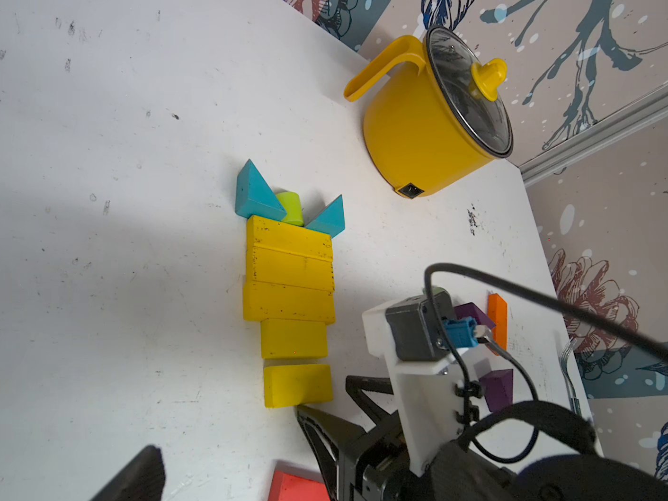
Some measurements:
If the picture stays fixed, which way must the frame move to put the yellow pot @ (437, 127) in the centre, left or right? right
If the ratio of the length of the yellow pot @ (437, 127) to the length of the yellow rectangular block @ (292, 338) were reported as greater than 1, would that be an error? no
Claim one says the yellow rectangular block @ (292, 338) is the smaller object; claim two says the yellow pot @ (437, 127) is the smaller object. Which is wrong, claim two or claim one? claim two
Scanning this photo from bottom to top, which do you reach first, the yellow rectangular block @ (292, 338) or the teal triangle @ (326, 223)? the yellow rectangular block
